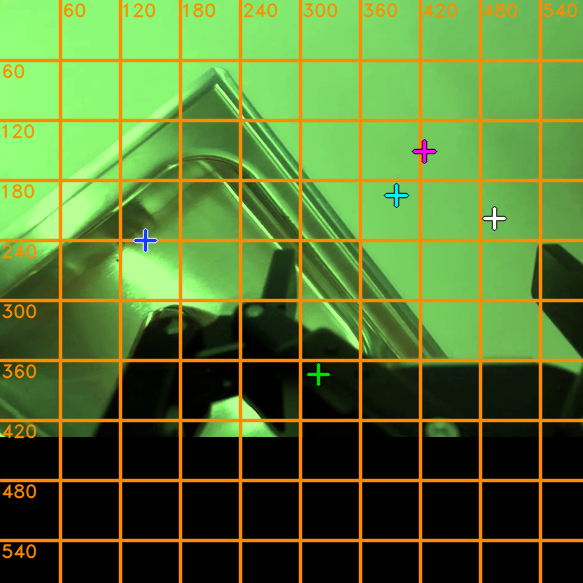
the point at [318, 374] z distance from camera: 8.6 centimeters
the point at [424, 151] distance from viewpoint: 34.0 centimeters
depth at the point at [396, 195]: 34.9 centimeters
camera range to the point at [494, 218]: 35.8 centimeters
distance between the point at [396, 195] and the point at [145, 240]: 19.7 centimeters
